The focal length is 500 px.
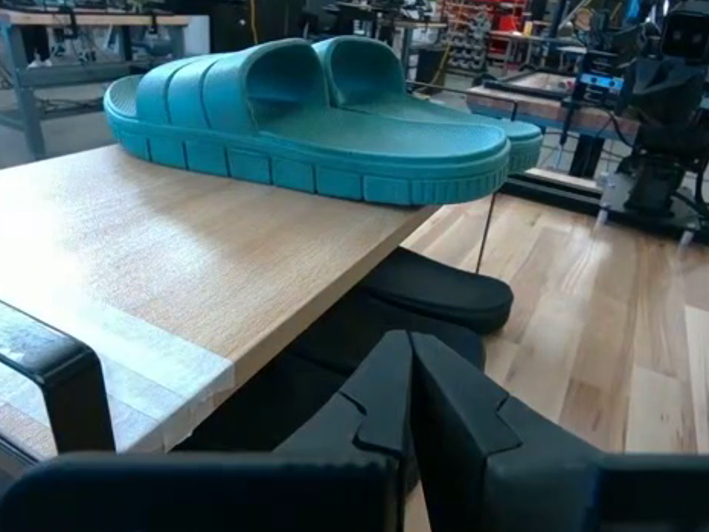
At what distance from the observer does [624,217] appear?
2.129 ft

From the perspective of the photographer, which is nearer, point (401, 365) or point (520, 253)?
point (401, 365)

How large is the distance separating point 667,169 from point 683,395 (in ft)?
1.283

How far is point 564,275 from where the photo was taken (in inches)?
19.93

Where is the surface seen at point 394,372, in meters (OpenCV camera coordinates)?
(0.007, 0.018, 0.081)

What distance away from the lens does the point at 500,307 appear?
403 mm

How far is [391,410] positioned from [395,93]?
1.099 feet

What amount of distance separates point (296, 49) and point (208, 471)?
0.970ft

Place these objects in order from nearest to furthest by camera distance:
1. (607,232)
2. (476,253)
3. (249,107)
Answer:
(249,107)
(476,253)
(607,232)

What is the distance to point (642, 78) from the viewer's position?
1.780 ft

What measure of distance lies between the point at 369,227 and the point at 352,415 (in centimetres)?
16.2

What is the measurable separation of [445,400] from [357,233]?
0.488 ft

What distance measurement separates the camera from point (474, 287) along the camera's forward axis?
1.399 ft

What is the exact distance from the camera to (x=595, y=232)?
61.5cm

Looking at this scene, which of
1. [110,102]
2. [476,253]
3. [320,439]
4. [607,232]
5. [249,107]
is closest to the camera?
[320,439]

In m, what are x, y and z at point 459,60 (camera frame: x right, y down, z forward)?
(1.201, -2.341, 5.589)

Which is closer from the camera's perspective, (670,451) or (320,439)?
(320,439)

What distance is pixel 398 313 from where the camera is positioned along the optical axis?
0.394 m

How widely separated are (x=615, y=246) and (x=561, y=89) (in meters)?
1.440

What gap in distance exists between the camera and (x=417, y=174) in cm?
23.6

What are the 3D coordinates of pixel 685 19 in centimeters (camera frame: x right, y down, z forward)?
(33.5, -25.0, 48.5)

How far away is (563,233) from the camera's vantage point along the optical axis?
23.62 inches

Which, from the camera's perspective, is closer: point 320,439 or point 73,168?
point 320,439
